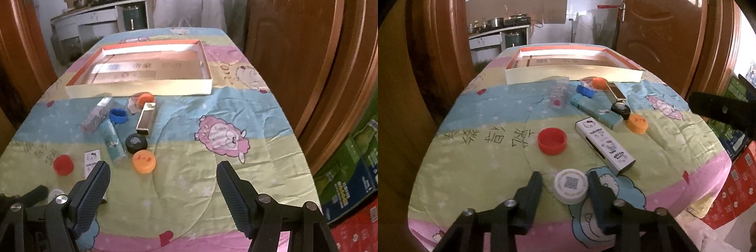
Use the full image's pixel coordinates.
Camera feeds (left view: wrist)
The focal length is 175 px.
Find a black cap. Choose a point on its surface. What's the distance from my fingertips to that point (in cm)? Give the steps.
Where the fingertips would meet: pixel (166, 165), depth ≈ 12.9 cm
Black cap: pixel (136, 143), depth ≈ 22.9 cm
Ahead = object depth - fingertip depth = 22.9 - 12.9 = 10.0 cm
Right of the fingertips ≈ -3.9 cm
Down from the fingertips ≈ -0.1 cm
Distance = sqrt(ahead^2 + right^2 + down^2) = sqrt(10.0^2 + (-3.9)^2 + (-0.1)^2) = 10.7 cm
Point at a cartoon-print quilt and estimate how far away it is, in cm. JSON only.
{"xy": [195, 178], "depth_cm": 19.7}
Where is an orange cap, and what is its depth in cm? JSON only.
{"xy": [143, 163], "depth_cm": 20.7}
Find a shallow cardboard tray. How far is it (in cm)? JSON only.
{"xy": [139, 89], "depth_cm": 31.9}
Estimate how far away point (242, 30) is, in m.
1.327
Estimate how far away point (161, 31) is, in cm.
66.7
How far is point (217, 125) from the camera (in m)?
0.257
